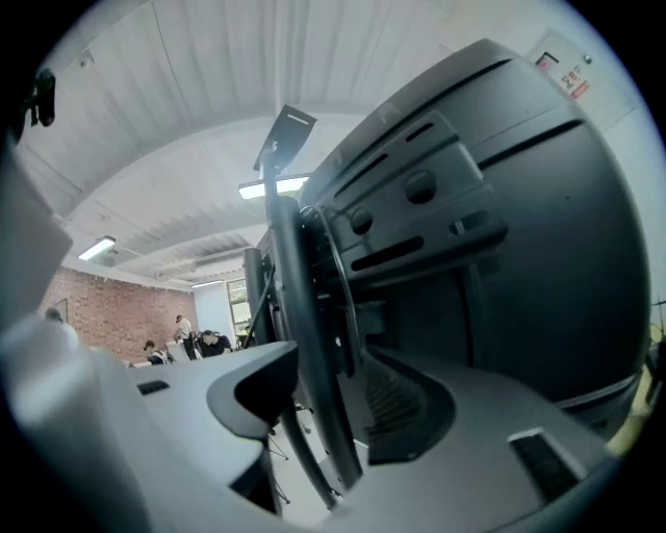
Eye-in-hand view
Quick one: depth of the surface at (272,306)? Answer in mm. I'd estimate 367 mm.
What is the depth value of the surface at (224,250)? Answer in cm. Somewhere near 330 cm.
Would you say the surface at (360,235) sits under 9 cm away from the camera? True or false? False
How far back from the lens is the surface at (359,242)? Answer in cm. Its depth is about 17 cm.
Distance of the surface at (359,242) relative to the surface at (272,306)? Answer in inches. Estimated: 12 in.
